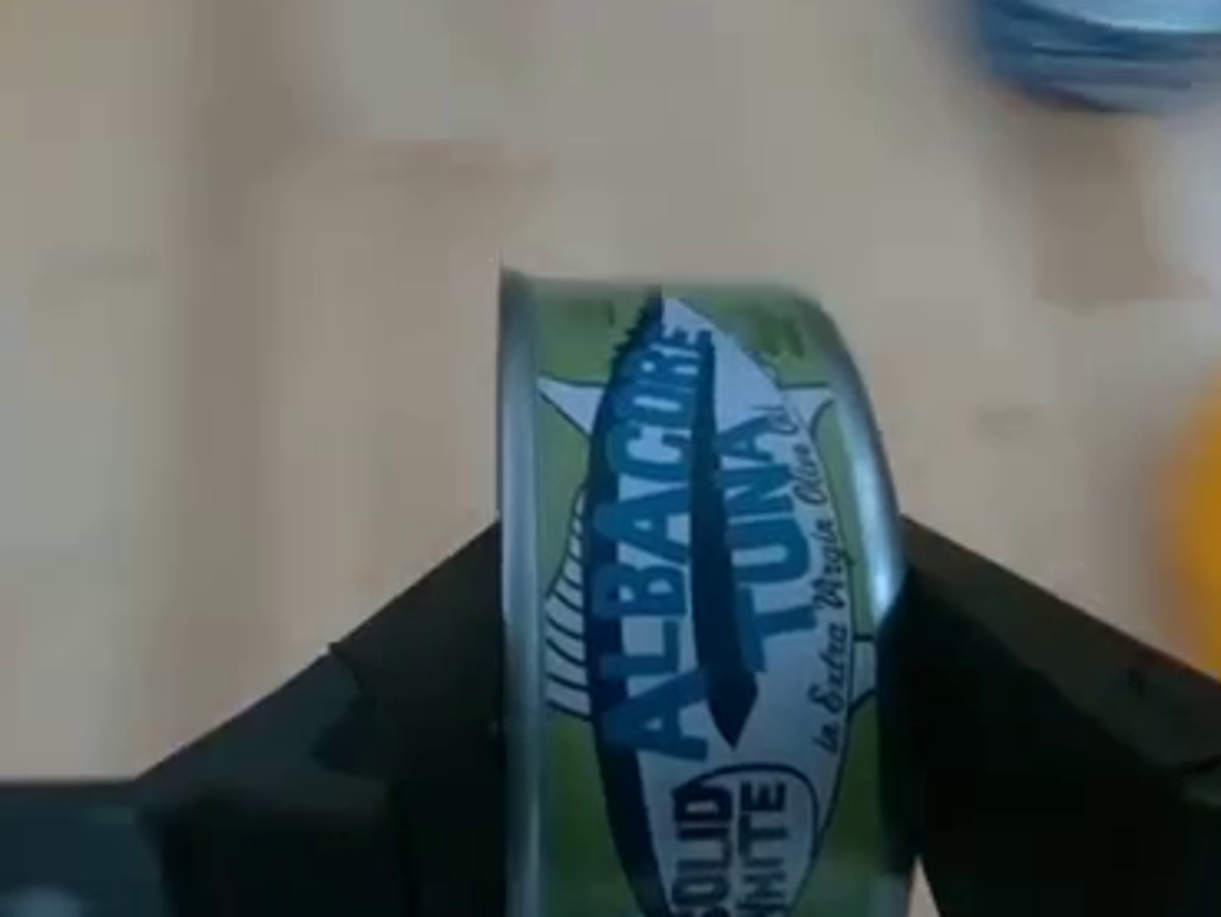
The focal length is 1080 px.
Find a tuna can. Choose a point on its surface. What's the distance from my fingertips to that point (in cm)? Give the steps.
Where the fingertips would meet: at (715, 563), depth ≈ 11.0 cm
Tuna can: at (689, 594), depth ≈ 8.3 cm
Forward = object depth − fingertip depth = 8.3 − 11.0 = -2.7 cm
Right of the fingertips ≈ -0.4 cm
Down from the fingertips ≈ -0.2 cm
Distance = √(forward² + right² + down²) = √((-2.7)² + (-0.4)² + (-0.2)²) = 2.7 cm
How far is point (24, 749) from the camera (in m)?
0.23
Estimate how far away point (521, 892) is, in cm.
8.0
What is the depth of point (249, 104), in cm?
29.2
